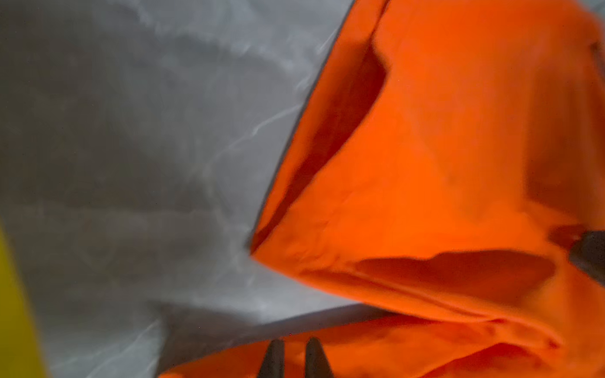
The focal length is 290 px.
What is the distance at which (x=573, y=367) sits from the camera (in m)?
0.198

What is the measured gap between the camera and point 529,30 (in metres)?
0.223

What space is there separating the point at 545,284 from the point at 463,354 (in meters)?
0.074

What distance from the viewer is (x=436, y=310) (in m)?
0.149

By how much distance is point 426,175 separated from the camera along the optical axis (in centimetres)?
15.9

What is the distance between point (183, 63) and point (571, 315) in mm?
283

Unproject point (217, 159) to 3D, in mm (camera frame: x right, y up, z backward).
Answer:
(-41, 13, -136)

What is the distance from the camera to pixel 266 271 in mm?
141

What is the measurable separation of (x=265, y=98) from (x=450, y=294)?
135 mm

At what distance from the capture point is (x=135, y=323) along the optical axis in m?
0.118

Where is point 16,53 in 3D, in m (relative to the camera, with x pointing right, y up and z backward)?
(-0.110, 0.049, -0.109)

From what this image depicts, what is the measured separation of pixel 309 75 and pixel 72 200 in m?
0.122

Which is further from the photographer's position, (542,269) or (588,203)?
(588,203)

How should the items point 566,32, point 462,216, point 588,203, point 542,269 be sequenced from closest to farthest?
point 462,216
point 542,269
point 588,203
point 566,32

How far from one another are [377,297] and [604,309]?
0.616 ft

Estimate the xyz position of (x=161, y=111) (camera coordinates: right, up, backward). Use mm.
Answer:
(-63, 32, -128)

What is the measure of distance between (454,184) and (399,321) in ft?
0.254

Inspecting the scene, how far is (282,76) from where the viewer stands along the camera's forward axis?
15.2 centimetres

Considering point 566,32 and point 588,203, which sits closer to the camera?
point 588,203

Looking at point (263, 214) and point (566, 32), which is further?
point (566, 32)

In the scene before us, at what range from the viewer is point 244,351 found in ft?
0.401

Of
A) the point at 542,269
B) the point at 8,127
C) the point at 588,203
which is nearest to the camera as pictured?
the point at 8,127

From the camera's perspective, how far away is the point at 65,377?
107 millimetres
